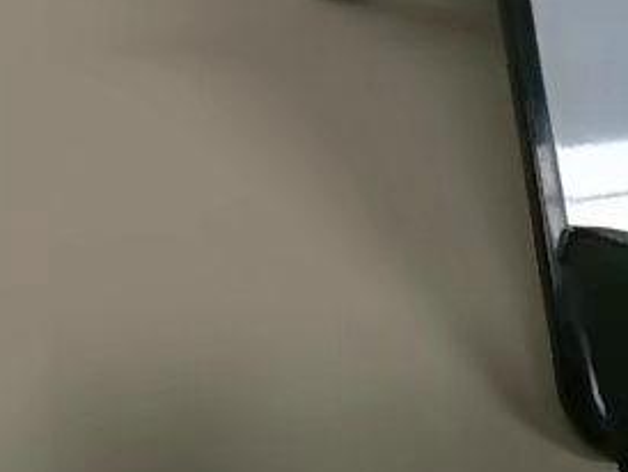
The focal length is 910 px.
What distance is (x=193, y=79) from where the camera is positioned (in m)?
0.240

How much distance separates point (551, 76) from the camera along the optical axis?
17.8cm

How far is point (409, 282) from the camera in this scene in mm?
202

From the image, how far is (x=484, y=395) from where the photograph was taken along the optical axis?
7.20 inches

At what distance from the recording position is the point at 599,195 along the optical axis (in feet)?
0.578

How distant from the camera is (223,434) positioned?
153 mm
